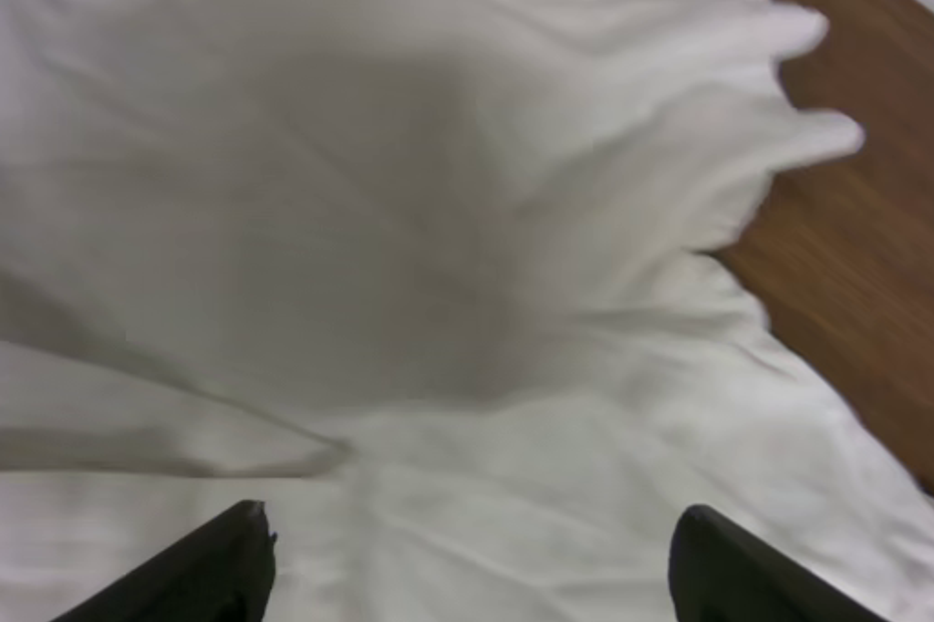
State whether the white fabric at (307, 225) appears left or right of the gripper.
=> Left.
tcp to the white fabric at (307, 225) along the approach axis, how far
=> 9.5 cm.
